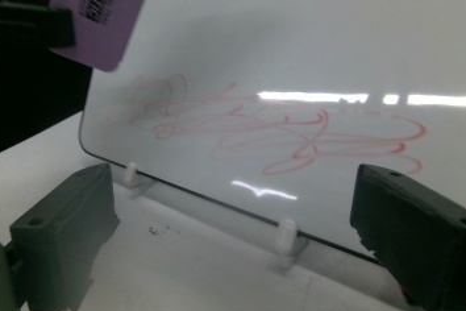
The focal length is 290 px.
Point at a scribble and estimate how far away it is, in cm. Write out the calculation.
Pixel: (291, 135)
Edge pixels: (268, 174), (282, 102)
Size in pixels = √((282 - 268)² + (174 - 102)²) = 73 px
Physical size ≈ 5.3 cm
Distance from the camera = focal length · physical size / size in pixels = 290 · 5.3 / 73 = 21.1 cm
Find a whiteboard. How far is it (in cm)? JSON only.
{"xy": [263, 94], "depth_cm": 21.3}
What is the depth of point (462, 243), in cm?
6.0
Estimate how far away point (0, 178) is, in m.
0.399
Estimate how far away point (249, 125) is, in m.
0.217
